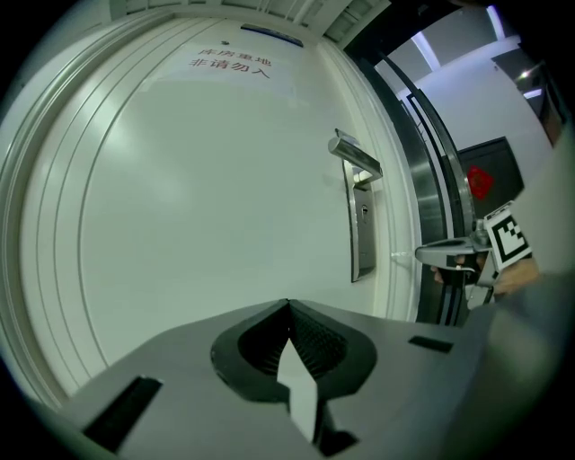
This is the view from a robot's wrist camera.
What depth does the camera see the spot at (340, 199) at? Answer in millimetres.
about 239 mm
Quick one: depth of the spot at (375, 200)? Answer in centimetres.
about 27.6 cm
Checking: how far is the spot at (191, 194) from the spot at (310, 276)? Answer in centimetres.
about 19.5 cm
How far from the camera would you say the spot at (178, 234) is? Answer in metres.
about 0.130 m
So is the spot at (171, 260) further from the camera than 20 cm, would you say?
no
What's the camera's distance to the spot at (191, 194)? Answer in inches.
about 5.5 in
